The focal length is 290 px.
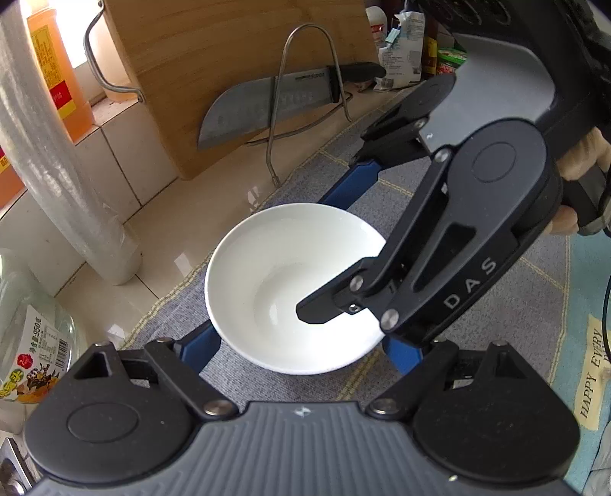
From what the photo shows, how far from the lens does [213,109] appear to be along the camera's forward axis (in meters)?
0.20

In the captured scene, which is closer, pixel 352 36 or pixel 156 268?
pixel 156 268

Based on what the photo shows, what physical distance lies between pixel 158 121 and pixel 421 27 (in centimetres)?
48.5

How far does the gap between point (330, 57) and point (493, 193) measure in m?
0.29

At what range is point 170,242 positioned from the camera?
24.7 centimetres

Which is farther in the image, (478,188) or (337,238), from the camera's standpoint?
(337,238)

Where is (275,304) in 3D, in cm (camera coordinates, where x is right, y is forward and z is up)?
(-1.7, 17.7, -3.0)

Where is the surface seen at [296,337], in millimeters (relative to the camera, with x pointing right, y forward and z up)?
(-4, 157, -46)

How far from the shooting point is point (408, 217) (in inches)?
3.96

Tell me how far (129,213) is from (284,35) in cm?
24.8

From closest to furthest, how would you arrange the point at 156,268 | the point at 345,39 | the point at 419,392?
the point at 419,392, the point at 156,268, the point at 345,39

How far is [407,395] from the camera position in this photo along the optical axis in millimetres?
63

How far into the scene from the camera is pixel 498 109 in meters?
0.08

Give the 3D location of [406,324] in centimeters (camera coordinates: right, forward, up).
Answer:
(3.2, 8.2, -2.1)

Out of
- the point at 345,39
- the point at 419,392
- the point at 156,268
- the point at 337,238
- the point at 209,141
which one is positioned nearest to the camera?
the point at 419,392

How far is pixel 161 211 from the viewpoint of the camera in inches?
10.65

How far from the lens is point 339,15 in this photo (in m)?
0.27

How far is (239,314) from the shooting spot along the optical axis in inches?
6.14

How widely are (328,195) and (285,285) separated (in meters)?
0.07

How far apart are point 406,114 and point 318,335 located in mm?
139

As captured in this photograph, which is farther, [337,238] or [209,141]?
[209,141]

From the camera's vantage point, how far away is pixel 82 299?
0.695ft

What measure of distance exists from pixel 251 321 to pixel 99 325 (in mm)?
155
